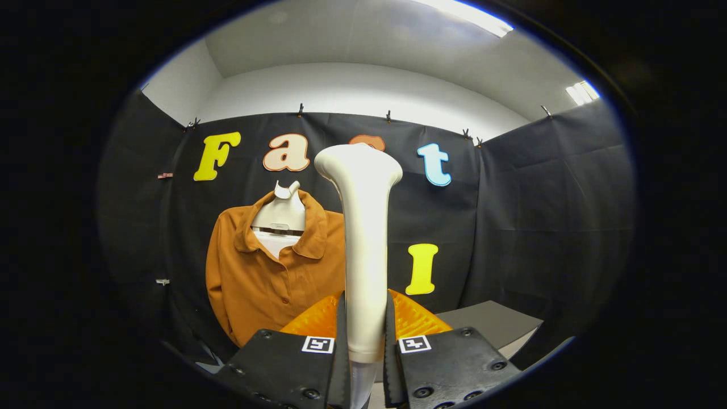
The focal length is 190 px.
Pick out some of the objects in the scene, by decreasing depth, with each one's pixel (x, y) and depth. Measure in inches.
- blue letter: [433, 157], 36.5 in
- orange letter: [377, 142], 35.3 in
- yellow letter: [422, 254], 34.1 in
- yellow letter: [289, 154], 31.8 in
- white clothes hanger: [285, 215], 16.1 in
- brown shirt: [250, 290], 13.4 in

